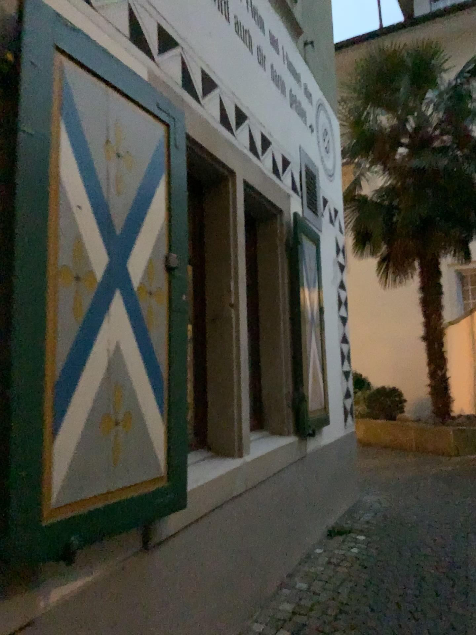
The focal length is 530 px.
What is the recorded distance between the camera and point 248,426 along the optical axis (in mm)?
3182

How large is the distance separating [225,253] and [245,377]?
677 mm

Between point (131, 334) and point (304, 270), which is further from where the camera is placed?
point (304, 270)

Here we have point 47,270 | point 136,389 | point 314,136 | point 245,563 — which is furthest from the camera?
point 314,136

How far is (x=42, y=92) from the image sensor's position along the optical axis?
1.46 m

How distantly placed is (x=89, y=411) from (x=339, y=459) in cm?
344

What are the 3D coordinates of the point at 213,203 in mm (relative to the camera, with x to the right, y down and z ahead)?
(-131, -590, 2916)

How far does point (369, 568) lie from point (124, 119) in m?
2.90

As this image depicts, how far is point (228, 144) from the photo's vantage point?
2.85 metres

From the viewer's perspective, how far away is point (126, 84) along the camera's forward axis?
1.81 metres

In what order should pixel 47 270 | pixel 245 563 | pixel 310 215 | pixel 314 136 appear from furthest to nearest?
1. pixel 314 136
2. pixel 310 215
3. pixel 245 563
4. pixel 47 270

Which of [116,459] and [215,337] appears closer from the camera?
[116,459]

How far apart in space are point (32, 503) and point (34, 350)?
1.26 ft

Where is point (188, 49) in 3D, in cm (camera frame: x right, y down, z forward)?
(-23, -122, 247)

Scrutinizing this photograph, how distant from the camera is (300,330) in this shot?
382cm

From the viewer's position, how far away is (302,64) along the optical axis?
464 cm

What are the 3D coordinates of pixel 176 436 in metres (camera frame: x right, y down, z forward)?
(-0.22, 0.45, 1.91)

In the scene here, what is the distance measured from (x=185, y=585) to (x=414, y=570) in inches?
68.3

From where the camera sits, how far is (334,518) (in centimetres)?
406

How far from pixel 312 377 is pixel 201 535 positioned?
187 cm

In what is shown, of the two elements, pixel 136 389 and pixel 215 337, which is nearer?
pixel 136 389

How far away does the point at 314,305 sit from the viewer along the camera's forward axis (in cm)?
410

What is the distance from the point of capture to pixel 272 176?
3521 millimetres
